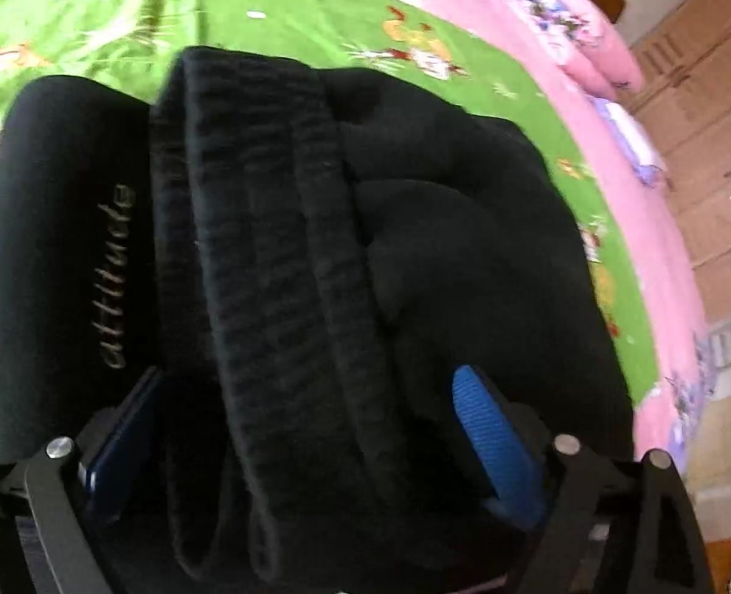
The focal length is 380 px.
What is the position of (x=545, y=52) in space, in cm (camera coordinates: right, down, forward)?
(73.7, -90.9, 110.7)

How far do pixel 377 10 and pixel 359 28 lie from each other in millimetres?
83

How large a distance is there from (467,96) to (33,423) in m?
0.438

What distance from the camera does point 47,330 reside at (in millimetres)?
77

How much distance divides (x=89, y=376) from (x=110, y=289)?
0.094ft

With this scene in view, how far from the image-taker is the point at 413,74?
32.0 centimetres

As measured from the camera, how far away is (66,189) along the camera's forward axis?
0.284ft

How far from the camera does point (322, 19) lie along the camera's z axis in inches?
11.28

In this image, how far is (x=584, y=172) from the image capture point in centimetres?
48.1

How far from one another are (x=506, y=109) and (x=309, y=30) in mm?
265

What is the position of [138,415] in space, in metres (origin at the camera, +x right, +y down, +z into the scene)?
(-0.057, 0.032, 0.080)

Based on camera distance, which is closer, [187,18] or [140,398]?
[140,398]

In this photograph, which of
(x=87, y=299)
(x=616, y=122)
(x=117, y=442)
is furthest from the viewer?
(x=616, y=122)

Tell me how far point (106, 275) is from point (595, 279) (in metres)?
0.435

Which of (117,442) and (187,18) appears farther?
(187,18)

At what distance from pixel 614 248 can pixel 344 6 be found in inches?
17.51

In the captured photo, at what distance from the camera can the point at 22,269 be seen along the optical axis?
2.93 inches

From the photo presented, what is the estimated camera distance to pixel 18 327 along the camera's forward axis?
7.1cm

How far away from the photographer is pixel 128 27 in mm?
175

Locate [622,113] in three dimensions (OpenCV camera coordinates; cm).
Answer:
(115.0, -74.5, 120.4)

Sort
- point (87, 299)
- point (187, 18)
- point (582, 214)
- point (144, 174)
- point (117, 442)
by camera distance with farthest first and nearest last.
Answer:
point (582, 214)
point (187, 18)
point (144, 174)
point (87, 299)
point (117, 442)

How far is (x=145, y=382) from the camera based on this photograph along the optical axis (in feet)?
0.302

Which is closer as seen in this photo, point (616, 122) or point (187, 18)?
point (187, 18)
